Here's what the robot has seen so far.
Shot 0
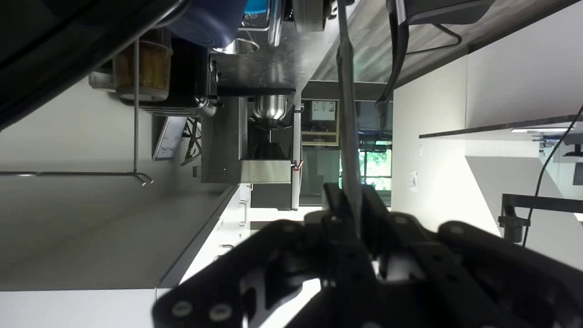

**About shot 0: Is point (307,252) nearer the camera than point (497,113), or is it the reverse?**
point (307,252)

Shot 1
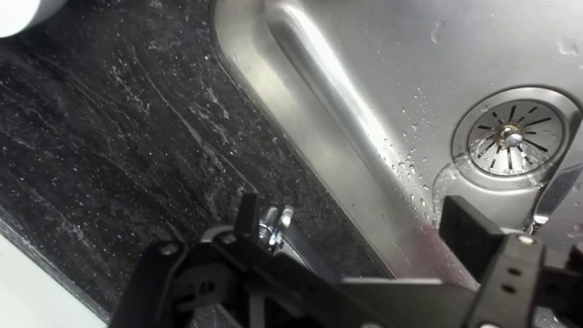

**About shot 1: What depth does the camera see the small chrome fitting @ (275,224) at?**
26 cm

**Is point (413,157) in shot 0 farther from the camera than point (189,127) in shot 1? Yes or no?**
yes

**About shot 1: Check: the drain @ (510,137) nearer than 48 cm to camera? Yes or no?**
yes

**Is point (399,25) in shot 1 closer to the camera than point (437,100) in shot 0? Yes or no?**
yes

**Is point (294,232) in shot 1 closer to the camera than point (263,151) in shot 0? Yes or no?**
yes

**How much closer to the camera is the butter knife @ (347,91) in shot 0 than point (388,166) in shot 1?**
19 cm

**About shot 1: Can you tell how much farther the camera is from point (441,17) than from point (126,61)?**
6 cm

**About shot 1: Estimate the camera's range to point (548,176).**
34 cm

